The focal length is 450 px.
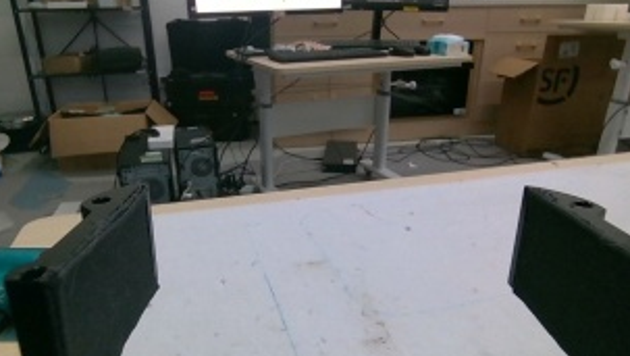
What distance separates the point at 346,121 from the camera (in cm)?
209.9

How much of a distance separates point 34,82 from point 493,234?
2.851m

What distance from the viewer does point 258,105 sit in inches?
74.08

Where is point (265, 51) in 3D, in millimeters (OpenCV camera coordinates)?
(-199, -499, 1782)

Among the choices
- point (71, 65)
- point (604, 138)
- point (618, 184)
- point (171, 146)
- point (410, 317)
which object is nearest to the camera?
point (410, 317)

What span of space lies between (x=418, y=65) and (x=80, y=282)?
1.659m

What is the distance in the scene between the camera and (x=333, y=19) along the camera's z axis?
2.565m

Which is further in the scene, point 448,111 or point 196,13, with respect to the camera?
point 448,111

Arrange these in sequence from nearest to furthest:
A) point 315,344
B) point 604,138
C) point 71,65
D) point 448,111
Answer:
point 315,344
point 604,138
point 71,65
point 448,111

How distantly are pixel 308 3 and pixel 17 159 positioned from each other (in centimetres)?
198.1

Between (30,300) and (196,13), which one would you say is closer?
(30,300)

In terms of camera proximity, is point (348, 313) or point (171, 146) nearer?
point (348, 313)

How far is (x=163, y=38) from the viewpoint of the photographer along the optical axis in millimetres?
2881

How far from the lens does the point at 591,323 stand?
80mm

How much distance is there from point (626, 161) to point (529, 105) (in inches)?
82.67

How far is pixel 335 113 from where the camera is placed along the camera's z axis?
2.056m

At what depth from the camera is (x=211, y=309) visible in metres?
0.313

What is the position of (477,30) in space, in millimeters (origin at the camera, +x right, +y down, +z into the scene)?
(964, -881, 2768)

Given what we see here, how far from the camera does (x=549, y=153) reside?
8.514 feet

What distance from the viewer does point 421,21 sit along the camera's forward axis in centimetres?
268.5

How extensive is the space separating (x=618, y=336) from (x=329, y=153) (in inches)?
97.33

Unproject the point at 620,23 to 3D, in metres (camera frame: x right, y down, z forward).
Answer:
(1.333, -0.673, 2.055)

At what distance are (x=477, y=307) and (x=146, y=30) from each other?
2.666 m
